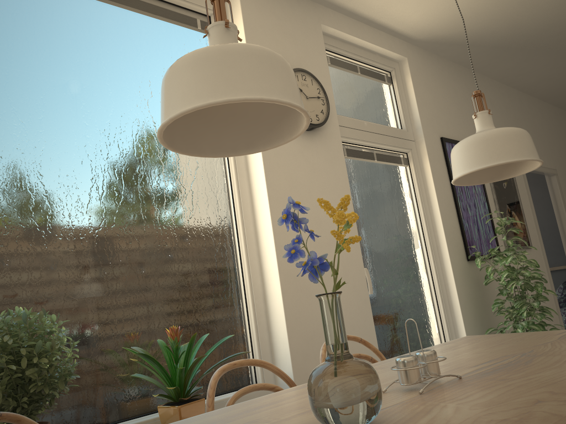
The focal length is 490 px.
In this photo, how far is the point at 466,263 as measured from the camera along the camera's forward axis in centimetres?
370

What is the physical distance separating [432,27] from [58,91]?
285 cm

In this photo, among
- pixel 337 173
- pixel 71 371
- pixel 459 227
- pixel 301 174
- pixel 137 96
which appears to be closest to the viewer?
pixel 71 371

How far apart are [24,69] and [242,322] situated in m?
1.52

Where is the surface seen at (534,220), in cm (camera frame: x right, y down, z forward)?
(243, 12, 474)

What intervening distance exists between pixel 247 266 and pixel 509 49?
3312 millimetres

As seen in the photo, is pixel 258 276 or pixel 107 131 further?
pixel 258 276

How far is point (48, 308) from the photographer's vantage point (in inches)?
74.6

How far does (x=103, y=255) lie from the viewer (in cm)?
208

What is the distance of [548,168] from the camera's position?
5329mm

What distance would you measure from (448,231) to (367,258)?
0.87 meters

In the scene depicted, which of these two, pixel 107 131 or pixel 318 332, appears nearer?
pixel 107 131

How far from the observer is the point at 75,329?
6.36 feet

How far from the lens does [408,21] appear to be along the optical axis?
3.65 metres

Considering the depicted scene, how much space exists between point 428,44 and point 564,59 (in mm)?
1675

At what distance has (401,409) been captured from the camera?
2.75 feet

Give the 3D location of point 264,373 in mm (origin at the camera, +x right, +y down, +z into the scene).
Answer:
(-92, 819, 2430)

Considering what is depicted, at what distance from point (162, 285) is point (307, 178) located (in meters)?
1.03

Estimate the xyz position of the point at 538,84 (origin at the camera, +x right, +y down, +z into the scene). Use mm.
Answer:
(2746, -1330, 5266)

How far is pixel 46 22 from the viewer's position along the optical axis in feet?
7.13

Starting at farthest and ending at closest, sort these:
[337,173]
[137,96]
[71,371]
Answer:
[337,173], [137,96], [71,371]

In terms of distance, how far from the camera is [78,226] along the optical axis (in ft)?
6.71

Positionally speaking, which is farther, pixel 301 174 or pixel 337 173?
pixel 337 173
